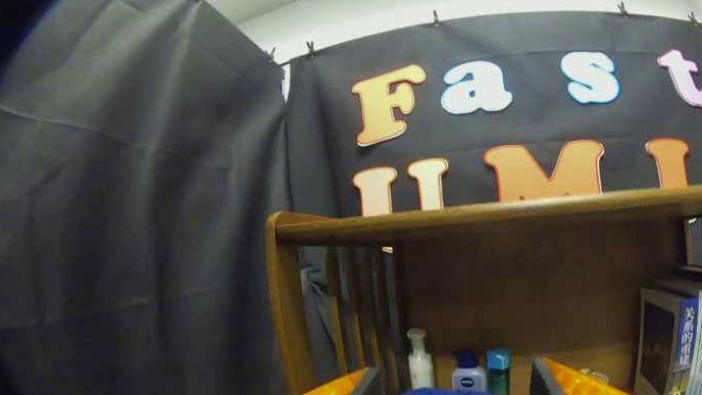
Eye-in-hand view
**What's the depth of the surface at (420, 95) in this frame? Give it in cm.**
116.9 centimeters.

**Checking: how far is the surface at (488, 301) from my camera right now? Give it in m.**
0.550 meters.

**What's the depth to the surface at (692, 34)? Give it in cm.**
63.9 centimeters.

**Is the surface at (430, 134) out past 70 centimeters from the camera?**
Yes.

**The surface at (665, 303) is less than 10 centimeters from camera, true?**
No.

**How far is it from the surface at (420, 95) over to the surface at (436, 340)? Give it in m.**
0.960 meters.

